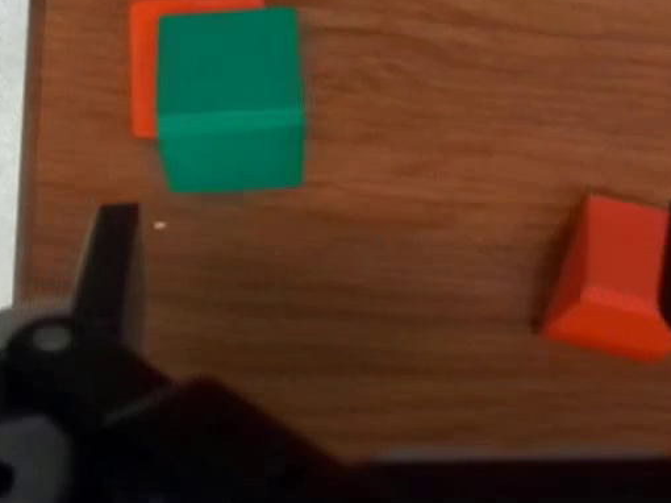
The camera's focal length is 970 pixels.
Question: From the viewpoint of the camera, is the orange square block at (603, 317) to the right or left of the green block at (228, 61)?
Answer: right

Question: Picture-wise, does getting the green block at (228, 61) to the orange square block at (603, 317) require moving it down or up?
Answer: down

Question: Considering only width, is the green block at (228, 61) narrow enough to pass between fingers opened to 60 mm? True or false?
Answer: true

